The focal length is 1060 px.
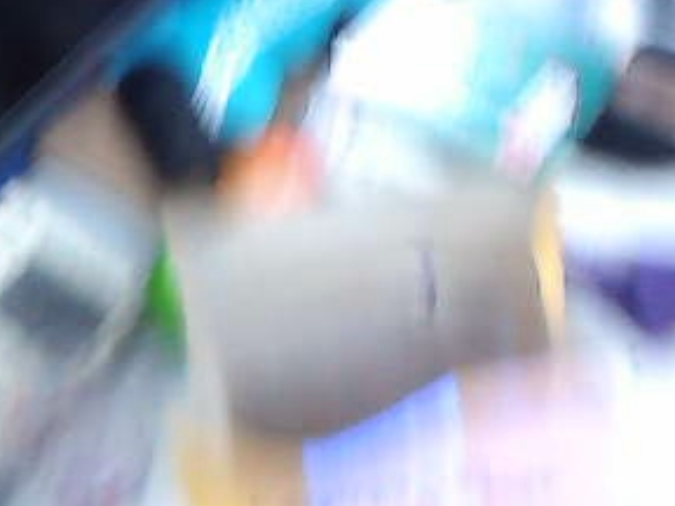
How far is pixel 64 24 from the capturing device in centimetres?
58.0

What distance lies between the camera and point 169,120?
71.7 cm

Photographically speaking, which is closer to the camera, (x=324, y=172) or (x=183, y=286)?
(x=183, y=286)

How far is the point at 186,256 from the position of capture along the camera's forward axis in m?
0.387

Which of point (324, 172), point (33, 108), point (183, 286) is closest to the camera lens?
point (183, 286)

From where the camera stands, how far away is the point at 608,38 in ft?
2.294

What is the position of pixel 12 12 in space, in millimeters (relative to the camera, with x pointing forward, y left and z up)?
(543, 172, 127)

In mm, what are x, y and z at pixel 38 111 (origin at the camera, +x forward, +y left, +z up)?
(595, 171, 81)

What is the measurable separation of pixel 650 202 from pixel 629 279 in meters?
0.059

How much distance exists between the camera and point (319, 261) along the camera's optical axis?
15.93 inches

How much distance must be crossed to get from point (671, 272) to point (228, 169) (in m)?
0.272

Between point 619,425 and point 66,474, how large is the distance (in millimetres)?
314

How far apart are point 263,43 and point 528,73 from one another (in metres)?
0.204

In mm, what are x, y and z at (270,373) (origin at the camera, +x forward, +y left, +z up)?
(413, 26, -46)

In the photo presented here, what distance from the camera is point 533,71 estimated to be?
65.7 centimetres

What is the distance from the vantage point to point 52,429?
2.098 ft

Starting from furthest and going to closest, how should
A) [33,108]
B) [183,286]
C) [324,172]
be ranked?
[324,172], [33,108], [183,286]

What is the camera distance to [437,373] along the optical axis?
432mm

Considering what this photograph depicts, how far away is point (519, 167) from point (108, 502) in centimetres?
30.4

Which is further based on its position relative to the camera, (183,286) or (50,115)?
(50,115)

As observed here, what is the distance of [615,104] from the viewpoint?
69.6 cm

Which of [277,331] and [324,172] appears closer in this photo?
[277,331]

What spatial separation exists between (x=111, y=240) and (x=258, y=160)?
12.8cm
